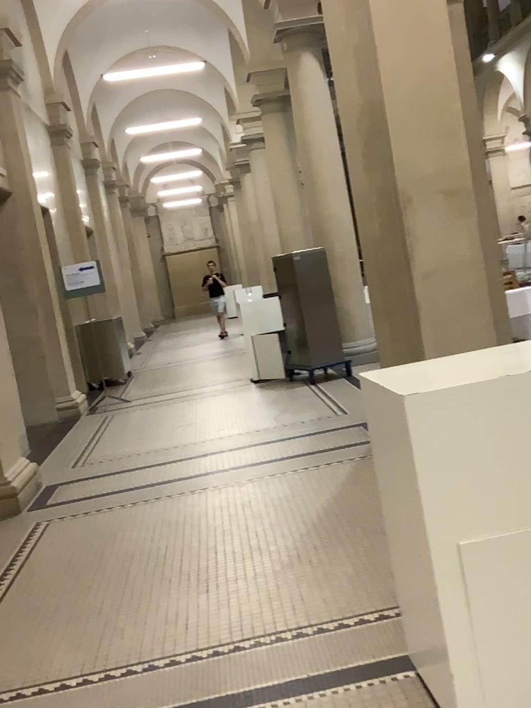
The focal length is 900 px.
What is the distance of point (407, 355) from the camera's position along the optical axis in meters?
3.17

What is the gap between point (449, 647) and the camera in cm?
245

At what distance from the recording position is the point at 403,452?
251cm

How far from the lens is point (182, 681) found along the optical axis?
126 inches

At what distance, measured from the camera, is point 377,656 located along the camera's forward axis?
10.2 ft

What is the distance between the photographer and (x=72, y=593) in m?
4.36

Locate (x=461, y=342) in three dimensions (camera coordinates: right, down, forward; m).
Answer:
(0.69, -0.04, 3.14)

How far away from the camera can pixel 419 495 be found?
95.7 inches

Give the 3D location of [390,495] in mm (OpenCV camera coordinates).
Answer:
(376, 425, 2717)

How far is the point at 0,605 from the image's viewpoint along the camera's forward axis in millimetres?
4391

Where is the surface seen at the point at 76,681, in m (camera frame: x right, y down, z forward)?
(-0.69, 1.20, 3.37)

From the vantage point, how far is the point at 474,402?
2.39m
